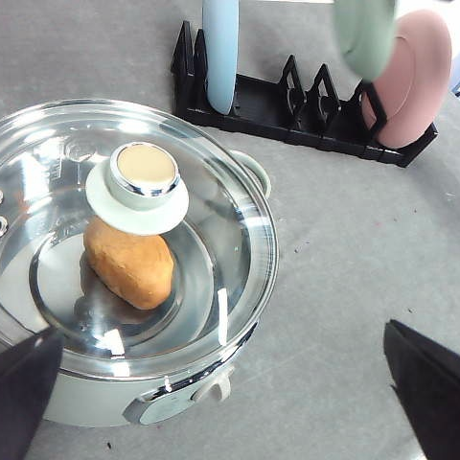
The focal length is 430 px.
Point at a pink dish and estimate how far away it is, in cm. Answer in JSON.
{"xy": [412, 85], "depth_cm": 60.3}
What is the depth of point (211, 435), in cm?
39.5
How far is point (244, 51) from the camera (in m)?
0.782
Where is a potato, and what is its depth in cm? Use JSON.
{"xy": [133, 264], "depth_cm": 35.3}
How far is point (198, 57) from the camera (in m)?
0.602
